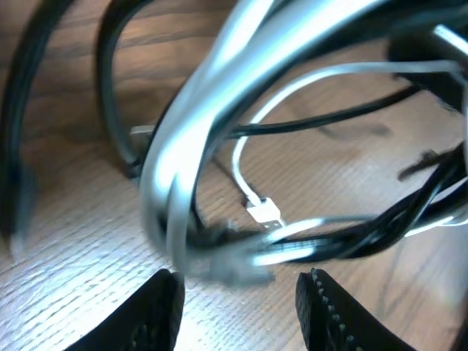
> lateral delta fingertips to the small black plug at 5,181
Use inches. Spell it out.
Left: three inches
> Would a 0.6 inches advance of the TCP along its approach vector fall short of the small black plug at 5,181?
Yes
